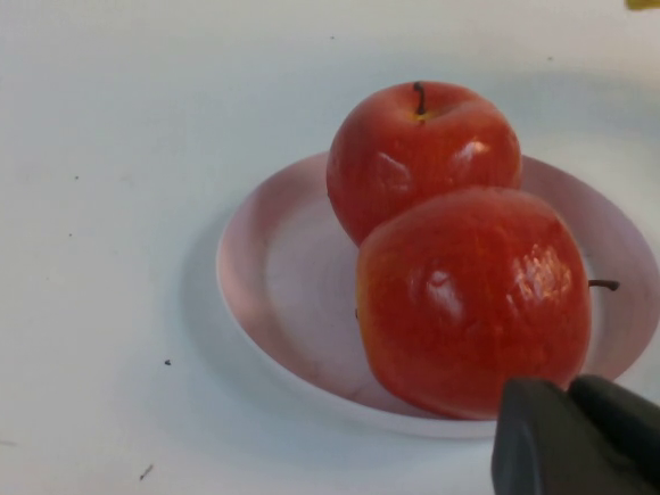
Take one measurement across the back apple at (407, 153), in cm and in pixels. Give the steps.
Real size: about 7.6 cm
Edges: (327, 182), (505, 118)
Size in the image = sqrt((505 - 327)^2 + (182 - 118)^2) = 189 px
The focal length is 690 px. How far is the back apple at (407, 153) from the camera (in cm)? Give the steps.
Distance from the camera = focal length * real size / size in the image = 690 * 7.6 / 189 = 27.7 cm
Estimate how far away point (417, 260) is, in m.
0.216
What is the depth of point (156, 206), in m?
0.360
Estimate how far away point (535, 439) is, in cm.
9.0
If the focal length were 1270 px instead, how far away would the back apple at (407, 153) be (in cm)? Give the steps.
Distance from the camera = focal length * real size / size in the image = 1270 * 7.6 / 189 = 51.1 cm
